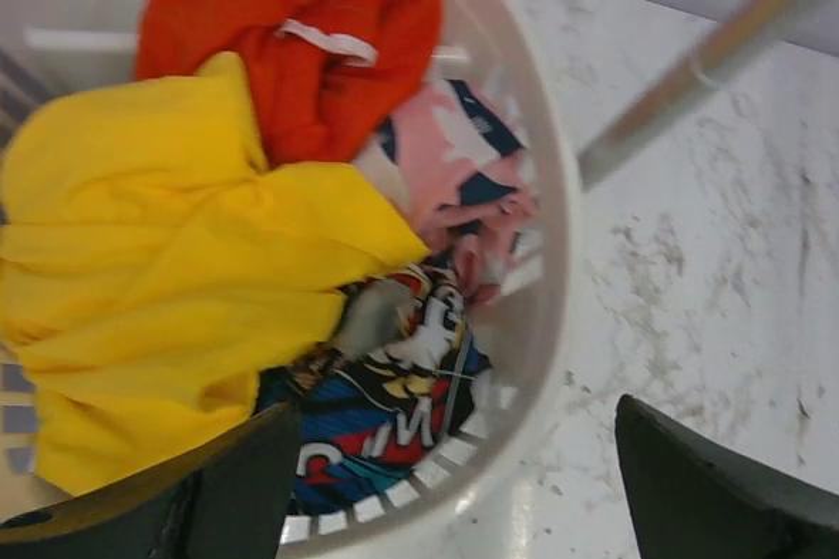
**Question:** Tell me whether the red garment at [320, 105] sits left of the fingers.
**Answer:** Yep.

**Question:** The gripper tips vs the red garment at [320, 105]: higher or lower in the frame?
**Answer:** Lower.

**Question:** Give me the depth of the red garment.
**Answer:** 34.5cm.

